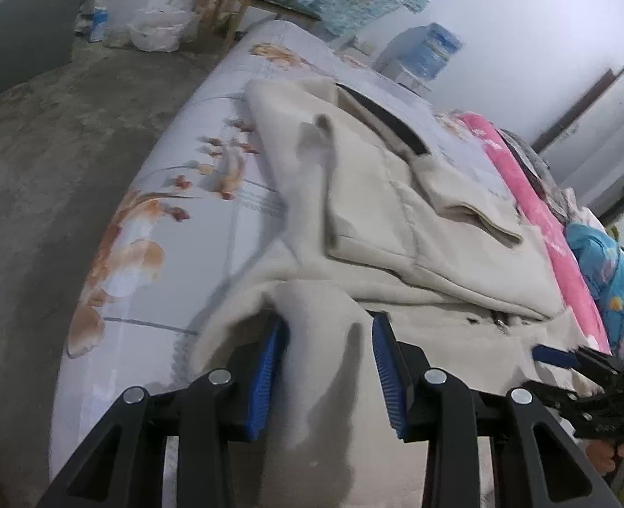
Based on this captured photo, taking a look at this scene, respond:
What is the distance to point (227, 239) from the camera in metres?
0.145

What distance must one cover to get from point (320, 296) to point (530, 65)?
254.6cm

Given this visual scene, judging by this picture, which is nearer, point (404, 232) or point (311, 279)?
point (311, 279)

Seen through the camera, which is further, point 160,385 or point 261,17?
point 261,17

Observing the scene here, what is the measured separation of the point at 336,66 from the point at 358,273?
41.5 centimetres

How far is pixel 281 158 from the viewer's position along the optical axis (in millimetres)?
181

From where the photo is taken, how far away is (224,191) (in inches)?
6.34

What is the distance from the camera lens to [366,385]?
0.355ft

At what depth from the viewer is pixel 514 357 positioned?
19.8 cm

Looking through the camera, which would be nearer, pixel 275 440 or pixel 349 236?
pixel 275 440

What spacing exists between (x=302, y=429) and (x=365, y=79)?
0.533m

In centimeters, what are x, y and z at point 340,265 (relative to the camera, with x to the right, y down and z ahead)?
(1.5, 0.6, 15.4)

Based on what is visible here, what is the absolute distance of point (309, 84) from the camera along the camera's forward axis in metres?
0.239

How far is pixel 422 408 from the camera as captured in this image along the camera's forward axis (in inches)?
2.60

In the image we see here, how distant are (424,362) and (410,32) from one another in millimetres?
2100

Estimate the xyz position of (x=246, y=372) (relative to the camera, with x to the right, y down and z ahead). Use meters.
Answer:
(-0.020, 0.035, 0.081)

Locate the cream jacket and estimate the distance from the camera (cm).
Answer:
[404, 214], 19.8 cm

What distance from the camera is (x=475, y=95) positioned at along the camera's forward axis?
68.50 inches
